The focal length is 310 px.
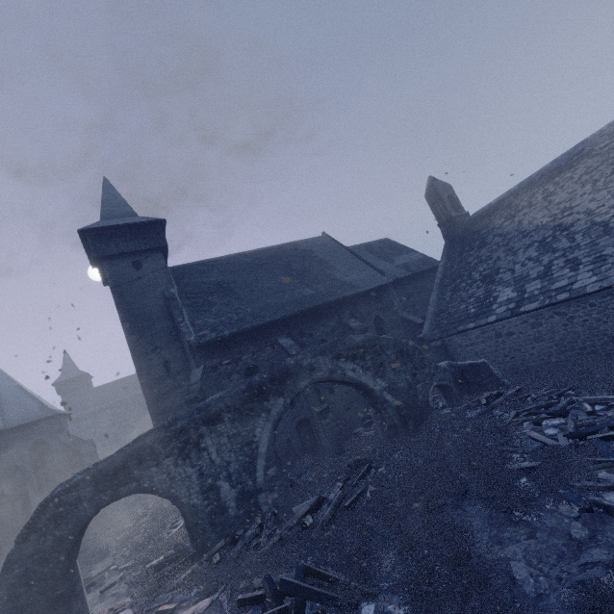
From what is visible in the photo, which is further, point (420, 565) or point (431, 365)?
point (431, 365)

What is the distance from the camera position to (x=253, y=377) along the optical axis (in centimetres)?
1126

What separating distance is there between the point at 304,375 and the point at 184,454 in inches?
187

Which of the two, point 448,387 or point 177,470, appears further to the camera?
point 448,387

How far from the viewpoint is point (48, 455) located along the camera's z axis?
1854cm

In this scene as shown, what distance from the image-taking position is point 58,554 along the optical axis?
8.08 m

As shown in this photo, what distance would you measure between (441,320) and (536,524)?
13165 mm

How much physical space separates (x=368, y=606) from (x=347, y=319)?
13682 millimetres

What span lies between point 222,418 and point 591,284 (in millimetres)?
14080

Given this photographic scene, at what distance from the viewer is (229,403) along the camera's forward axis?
10.6 metres

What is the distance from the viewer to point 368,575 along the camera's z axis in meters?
6.10

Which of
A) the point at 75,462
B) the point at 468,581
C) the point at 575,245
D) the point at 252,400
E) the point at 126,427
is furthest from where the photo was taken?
the point at 126,427

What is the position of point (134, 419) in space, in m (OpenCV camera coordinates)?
(-19.23, 12.51, 34.23)

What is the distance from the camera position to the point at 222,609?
6.89m

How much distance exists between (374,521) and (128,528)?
15297 mm

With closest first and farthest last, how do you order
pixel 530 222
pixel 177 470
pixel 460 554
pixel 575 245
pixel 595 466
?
1. pixel 460 554
2. pixel 595 466
3. pixel 177 470
4. pixel 575 245
5. pixel 530 222

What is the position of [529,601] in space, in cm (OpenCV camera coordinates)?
(329, 436, 454)

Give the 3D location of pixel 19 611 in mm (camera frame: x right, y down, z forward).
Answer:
(-7099, 7531, 7593)

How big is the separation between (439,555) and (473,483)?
2.29 m

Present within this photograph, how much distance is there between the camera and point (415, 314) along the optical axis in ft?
70.1

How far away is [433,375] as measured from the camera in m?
13.6

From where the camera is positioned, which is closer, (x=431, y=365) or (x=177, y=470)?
(x=177, y=470)

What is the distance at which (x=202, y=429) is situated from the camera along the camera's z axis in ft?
33.0
